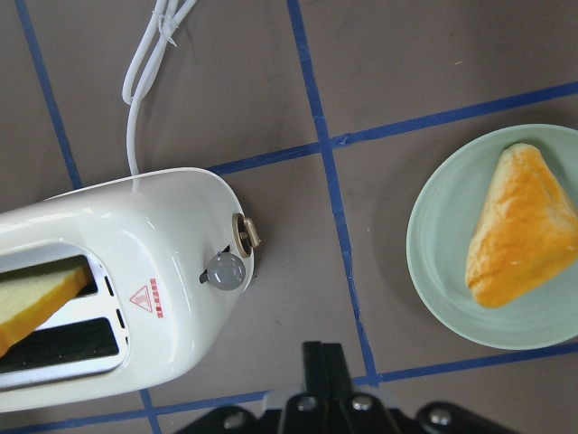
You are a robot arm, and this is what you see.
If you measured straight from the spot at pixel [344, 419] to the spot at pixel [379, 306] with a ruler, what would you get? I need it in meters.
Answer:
0.31m
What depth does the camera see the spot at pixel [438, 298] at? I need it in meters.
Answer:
0.39m
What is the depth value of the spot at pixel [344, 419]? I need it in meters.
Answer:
0.11m
